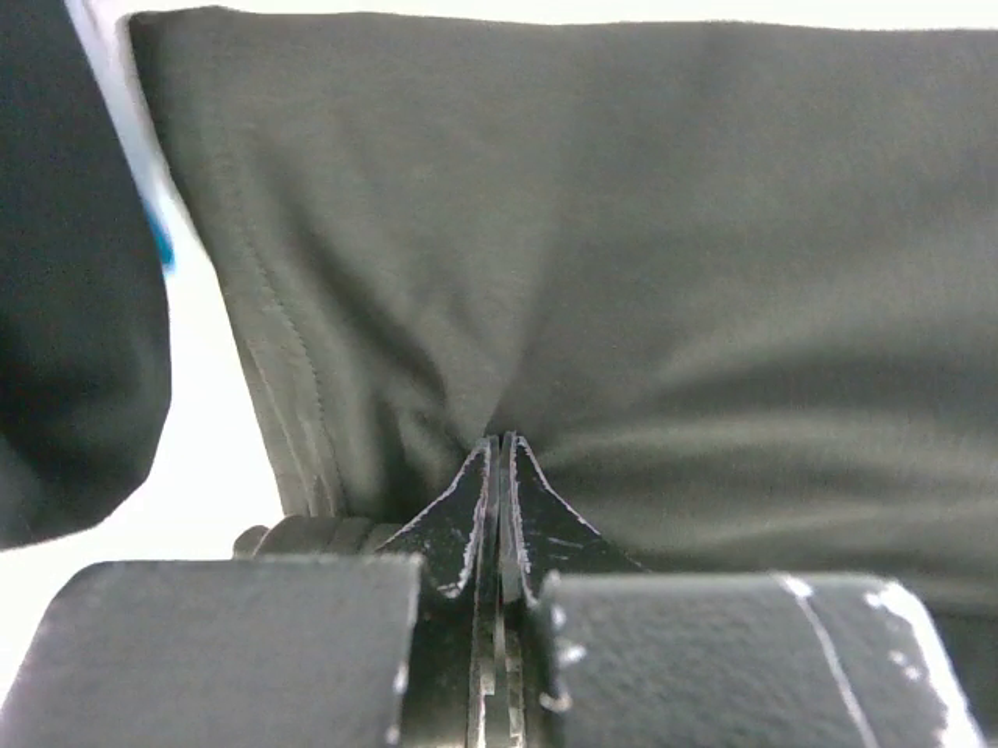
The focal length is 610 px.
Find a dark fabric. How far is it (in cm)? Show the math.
Location: (84, 326)
Edges: (84, 56), (84, 527)
Size in pixels = 527 - 56 = 471 px
Actual size ≈ 8.0 cm
Depth = focal length × actual size / size in pixels = 610 × 8.0 / 471 = 10.4 cm
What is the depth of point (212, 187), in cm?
12.0
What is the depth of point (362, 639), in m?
0.03
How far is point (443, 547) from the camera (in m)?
0.08
